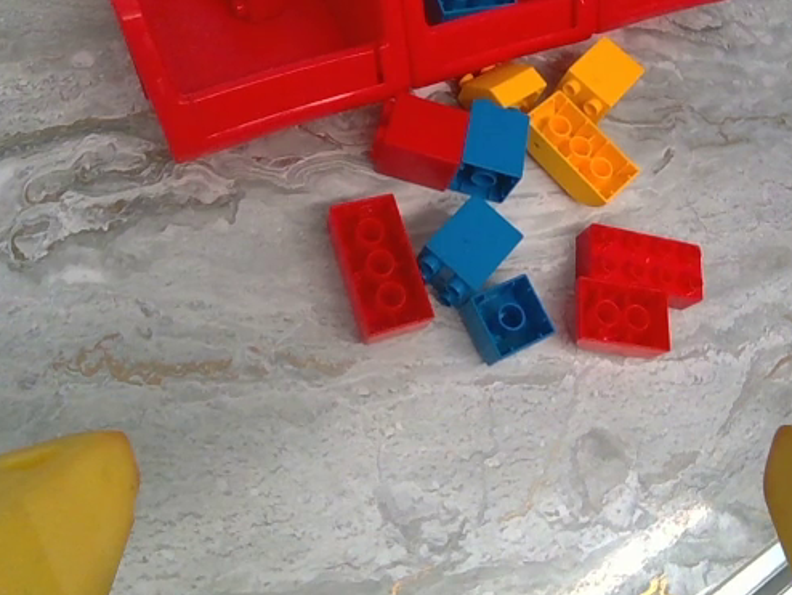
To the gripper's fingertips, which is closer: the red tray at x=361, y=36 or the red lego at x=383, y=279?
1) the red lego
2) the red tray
1) the red lego
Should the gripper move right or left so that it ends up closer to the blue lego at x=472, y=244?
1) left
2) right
2) right
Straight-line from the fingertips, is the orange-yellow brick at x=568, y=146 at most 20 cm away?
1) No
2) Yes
1) No
